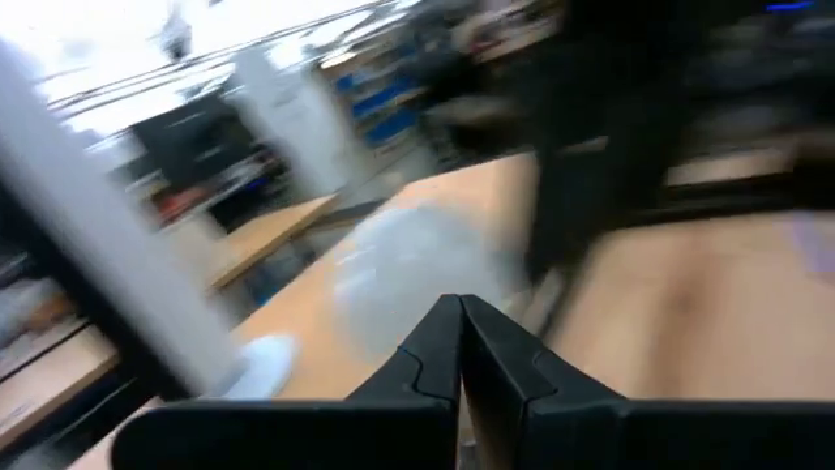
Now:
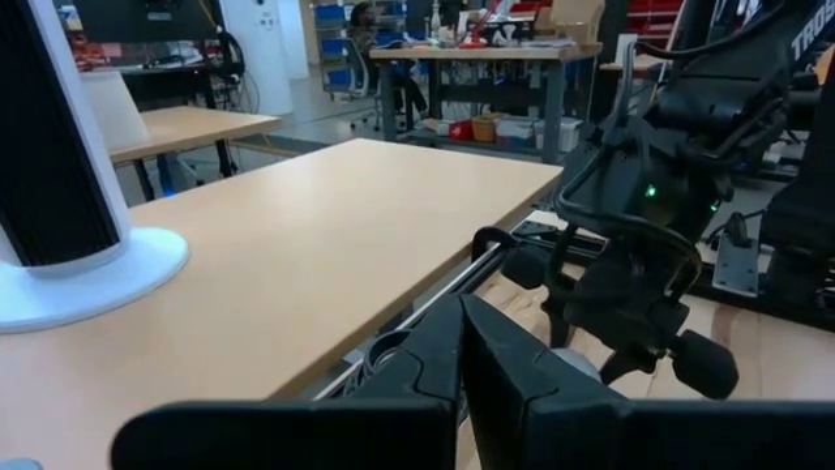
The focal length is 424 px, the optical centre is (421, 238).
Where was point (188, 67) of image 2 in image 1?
[246, 183]
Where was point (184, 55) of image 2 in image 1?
[240, 175]
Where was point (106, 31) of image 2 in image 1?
[176, 183]
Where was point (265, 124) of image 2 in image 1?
[324, 206]
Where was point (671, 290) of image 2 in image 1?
moved
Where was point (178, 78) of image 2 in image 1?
[240, 197]
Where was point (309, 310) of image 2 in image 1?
hidden
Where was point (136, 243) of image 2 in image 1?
[247, 360]
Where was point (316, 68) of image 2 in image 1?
[352, 136]
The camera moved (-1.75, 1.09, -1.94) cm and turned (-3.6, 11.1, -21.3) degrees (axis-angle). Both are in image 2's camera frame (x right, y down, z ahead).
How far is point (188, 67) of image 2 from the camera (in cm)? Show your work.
In image 1: (246, 183)
Lens distortion: small
Corrected for the turn = (246, 183) rotated by (3.6, -11.1, 21.3) degrees = (181, 66)
Parallax in x = 181 - 188 = -7 px, too small to triangulate
Estimated depth ≈ 219.6 cm
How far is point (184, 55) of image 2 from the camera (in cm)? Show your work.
In image 1: (240, 175)
Lens distortion: small
Corrected for the turn = (240, 175) rotated by (3.6, -11.1, 21.3) degrees = (177, 54)
Parallax in x = 177 - 184 = -7 px, too small to triangulate
Estimated depth ≈ 224.6 cm
